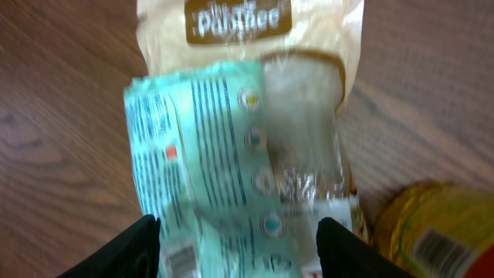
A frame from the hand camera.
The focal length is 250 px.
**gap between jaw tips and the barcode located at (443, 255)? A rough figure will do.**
It's 8 centimetres.

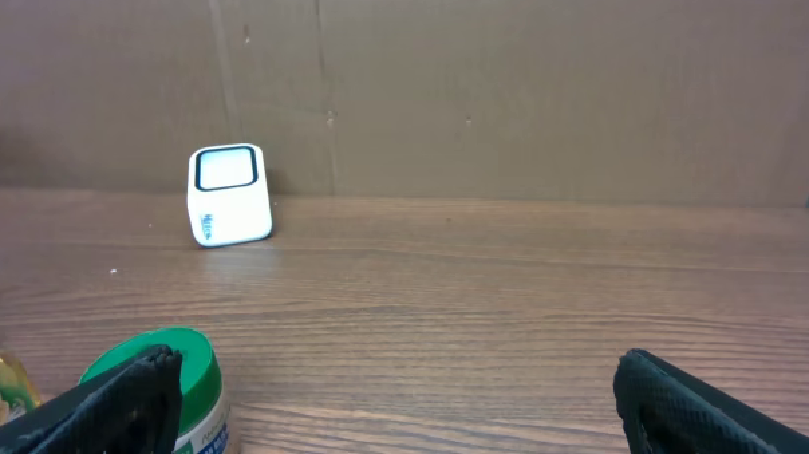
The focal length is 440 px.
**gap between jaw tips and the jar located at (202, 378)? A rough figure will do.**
It's 18 centimetres.

